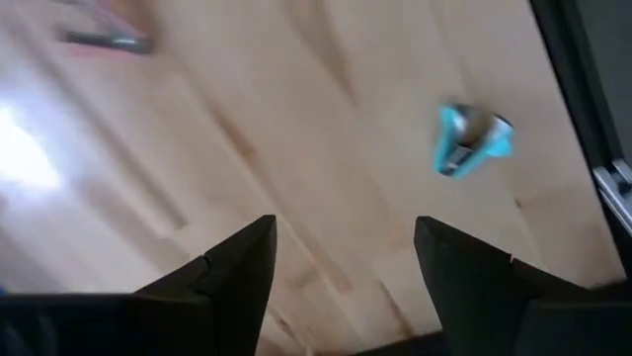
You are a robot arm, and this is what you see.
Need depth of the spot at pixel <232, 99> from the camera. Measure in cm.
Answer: 25.3 centimeters
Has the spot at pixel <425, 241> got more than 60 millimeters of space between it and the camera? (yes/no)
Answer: yes
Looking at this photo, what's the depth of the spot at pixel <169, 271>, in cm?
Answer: 34.3 centimeters
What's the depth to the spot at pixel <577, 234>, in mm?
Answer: 260 millimeters
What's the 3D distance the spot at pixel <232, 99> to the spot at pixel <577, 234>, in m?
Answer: 0.301 meters
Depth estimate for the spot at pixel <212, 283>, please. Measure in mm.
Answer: 63 millimeters
